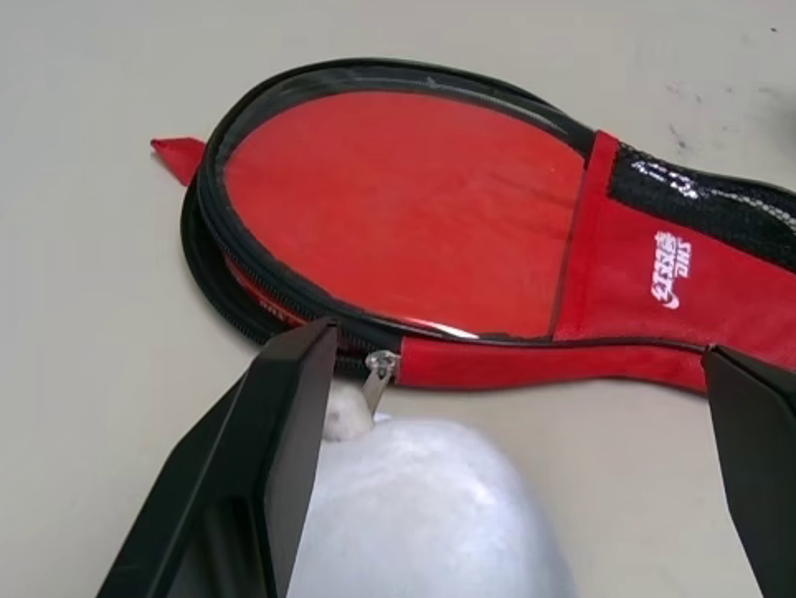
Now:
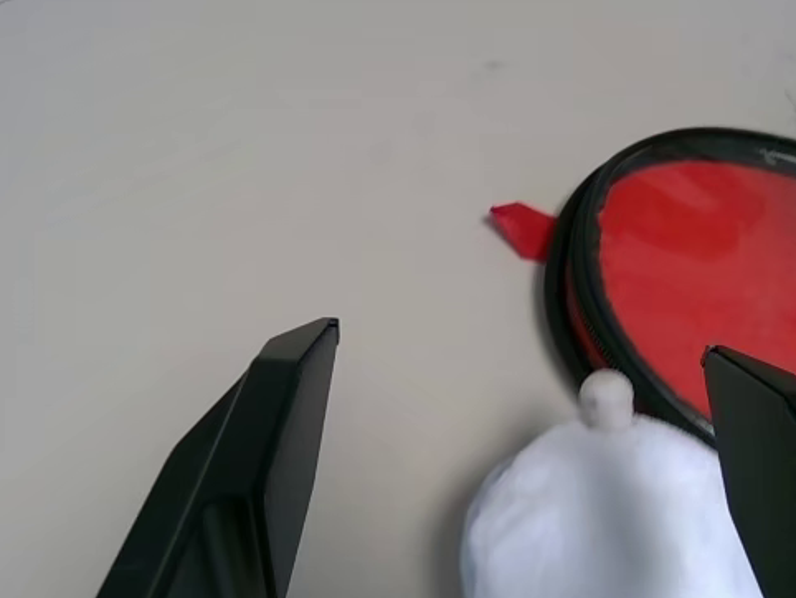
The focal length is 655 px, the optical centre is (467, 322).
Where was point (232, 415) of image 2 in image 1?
on the gripper
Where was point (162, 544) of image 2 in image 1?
on the gripper
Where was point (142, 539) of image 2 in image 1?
on the gripper
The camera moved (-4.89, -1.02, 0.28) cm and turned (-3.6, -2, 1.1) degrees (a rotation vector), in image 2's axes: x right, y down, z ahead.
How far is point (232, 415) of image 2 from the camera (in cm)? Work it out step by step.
Same point in image 1: it moves with the camera, so can't triangulate
Depth by eye ≈ 9.0 cm
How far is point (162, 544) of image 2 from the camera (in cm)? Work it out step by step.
Same point in image 1: it moves with the camera, so can't triangulate
Depth by eye ≈ 7.1 cm
